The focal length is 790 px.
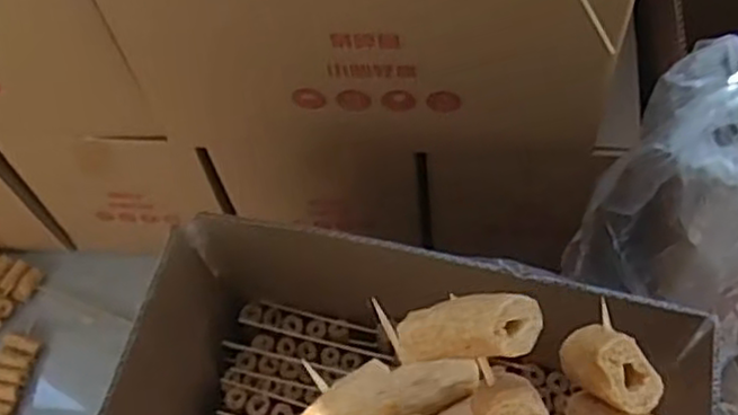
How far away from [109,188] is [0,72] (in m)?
0.18

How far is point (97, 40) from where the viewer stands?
1.988ft

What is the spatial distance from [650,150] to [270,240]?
0.947ft

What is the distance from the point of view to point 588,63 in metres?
0.56

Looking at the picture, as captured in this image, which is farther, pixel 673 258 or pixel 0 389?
pixel 0 389

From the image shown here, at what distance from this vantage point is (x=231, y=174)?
0.77m

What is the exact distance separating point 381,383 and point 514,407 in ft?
0.16

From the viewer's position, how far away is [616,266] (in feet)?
2.23

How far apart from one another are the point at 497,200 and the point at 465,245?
0.07m

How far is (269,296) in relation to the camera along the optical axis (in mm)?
667

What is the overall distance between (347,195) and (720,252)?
0.36 meters

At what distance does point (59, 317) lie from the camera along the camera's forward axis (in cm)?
90.2

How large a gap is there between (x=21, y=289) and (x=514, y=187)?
0.56 meters

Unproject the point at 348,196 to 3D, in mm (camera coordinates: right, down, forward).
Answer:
(-17, -10, 788)

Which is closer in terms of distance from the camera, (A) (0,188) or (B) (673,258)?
(B) (673,258)

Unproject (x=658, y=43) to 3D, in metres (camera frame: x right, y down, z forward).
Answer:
(0.263, -0.148, 0.691)

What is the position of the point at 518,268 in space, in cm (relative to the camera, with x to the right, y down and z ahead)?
(10.3, 4.2, 52.6)

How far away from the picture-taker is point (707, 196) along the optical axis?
1.850 ft

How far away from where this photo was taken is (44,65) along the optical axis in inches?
25.25

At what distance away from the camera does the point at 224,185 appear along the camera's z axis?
30.76 inches
